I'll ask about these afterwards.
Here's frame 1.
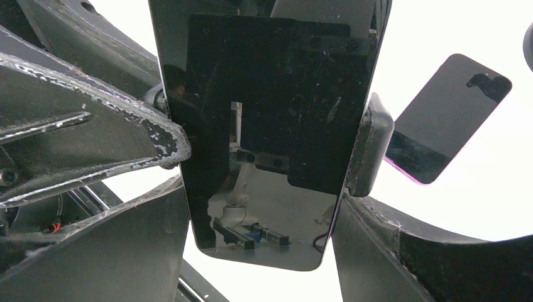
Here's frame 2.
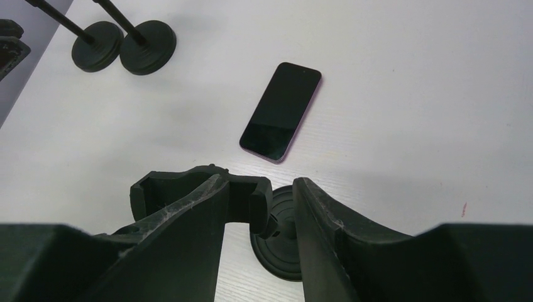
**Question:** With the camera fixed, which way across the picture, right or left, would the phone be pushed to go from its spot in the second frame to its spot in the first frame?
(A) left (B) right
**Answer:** B

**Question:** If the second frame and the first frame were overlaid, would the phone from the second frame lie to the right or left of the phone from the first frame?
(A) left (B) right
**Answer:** A

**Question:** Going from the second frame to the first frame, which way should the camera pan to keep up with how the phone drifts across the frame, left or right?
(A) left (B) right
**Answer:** B

